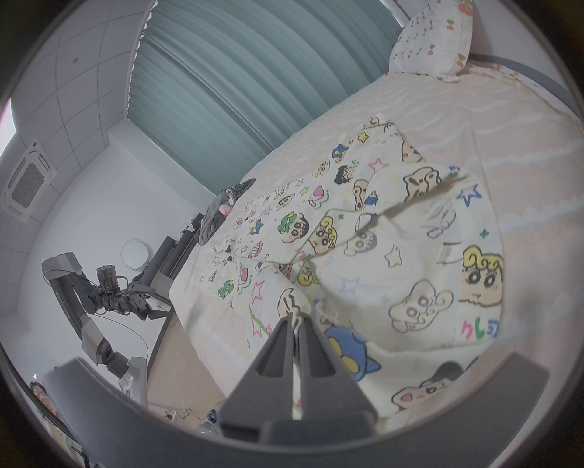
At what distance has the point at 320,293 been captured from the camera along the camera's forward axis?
156 millimetres

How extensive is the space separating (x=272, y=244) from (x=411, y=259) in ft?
0.765

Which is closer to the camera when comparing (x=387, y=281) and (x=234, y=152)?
(x=387, y=281)

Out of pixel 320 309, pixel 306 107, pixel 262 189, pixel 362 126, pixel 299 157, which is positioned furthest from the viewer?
pixel 306 107

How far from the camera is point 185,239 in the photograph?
2267 mm

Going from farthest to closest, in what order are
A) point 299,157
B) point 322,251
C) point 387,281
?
point 299,157, point 322,251, point 387,281

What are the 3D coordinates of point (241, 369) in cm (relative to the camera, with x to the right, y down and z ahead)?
(-6.6, 17.7, 16.2)

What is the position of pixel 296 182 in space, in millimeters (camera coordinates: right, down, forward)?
(11, -133, 394)

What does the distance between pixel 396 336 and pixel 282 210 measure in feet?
0.980

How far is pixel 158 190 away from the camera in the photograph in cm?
204.3

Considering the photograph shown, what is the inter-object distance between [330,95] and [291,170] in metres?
1.159

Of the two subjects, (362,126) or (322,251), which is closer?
(322,251)

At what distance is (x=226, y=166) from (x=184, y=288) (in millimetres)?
1934

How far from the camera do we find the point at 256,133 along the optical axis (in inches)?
60.73

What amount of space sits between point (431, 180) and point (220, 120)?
2.073 m

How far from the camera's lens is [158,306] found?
6.507ft

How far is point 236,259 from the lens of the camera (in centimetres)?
33.6

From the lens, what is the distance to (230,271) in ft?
1.113

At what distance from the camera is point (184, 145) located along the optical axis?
1864 mm

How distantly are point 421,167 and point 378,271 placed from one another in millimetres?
118

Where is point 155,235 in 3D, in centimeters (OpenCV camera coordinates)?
(-223.7, 2.4, 209.1)

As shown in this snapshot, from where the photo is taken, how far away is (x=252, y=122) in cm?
144.6

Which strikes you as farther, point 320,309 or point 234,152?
point 234,152
